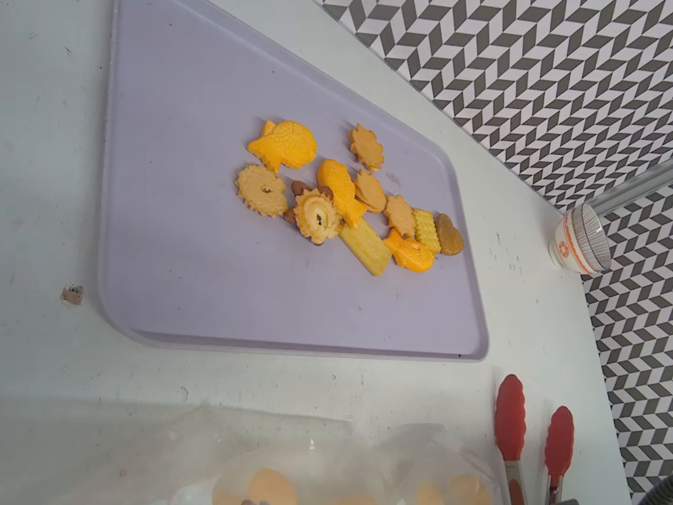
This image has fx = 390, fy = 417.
The spot at <363, 370> is how far from the camera? Roughly is fine. Say it as you would aloud. Answer: Thirty-four centimetres.
The spot at <475, 205> is how far from the camera? Roughly is fine. Say it as you would aloud. Answer: Sixty centimetres.
The spot at <356, 390> is how far from the camera? Roughly is fine. Say it as you would aloud. Answer: Thirty-three centimetres.
